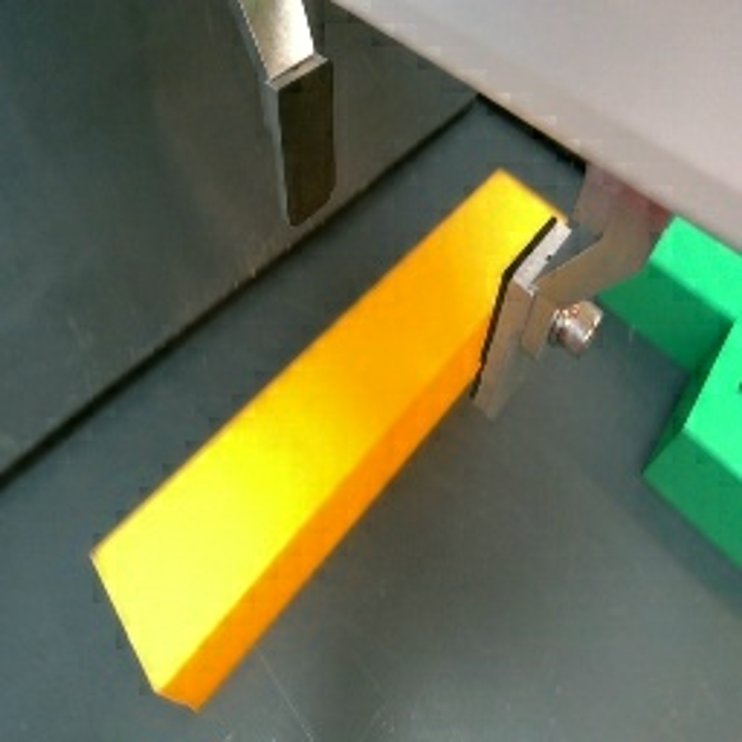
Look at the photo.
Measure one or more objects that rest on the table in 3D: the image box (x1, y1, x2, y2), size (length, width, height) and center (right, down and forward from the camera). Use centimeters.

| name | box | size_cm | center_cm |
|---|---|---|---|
| yellow rectangular block | [93, 174, 554, 707] | [19.6, 3.9, 3.7] | [0.2, 0.8, 17.7] |

